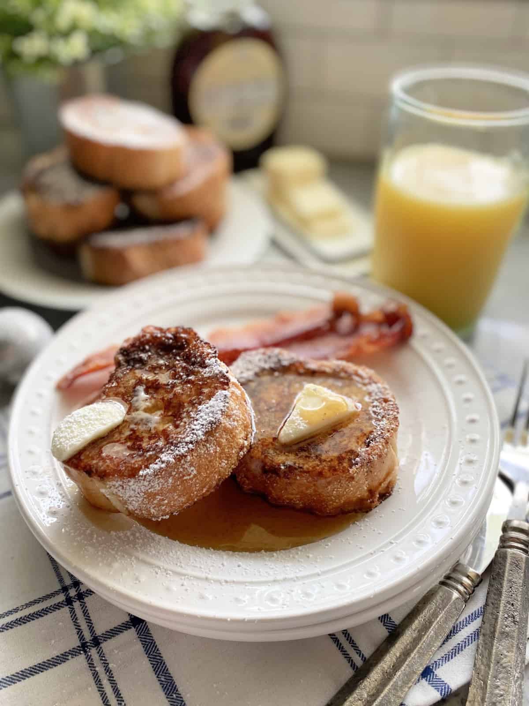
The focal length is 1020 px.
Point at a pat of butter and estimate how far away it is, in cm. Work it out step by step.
Position in the image: (315, 413)
Edges: (277, 436), (349, 397)
Apparent span = √((349 − 277)² + (436 − 397)²) = 82 px
True span ≈ 3.7 cm
Distance from the camera = focal length × true span / apparent span = 1020 × 3.7 / 82 = 46.0 cm
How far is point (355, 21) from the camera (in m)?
0.830
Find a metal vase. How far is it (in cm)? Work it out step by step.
Position in the image: (49, 101)
Edges: (20, 129), (96, 60)
Apparent span = √((96 − 20)² + (129 − 60)²) = 103 px
True span ≈ 7.7 cm
Distance from the camera = focal length × true span / apparent span = 1020 × 7.7 / 103 = 76.3 cm
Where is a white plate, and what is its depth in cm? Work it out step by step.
Position in the image: (291, 573)
Edges: (13, 471), (492, 478)
Apparent span = √((492 − 13)² + (478 − 471)²) = 479 px
True span ≈ 21.2 cm
Distance from the camera = focal length × true span / apparent span = 1020 × 21.2 / 479 = 45.1 cm
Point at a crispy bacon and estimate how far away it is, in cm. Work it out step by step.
Position in the image: (297, 334)
Edges: (57, 384), (410, 320)
Apparent span = √((410 − 57)² + (384 − 320)²) = 359 px
True span ≈ 19.7 cm
Distance from the camera = focal length × true span / apparent span = 1020 × 19.7 / 359 = 56.0 cm
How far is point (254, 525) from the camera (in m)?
0.455
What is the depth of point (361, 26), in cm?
83.1
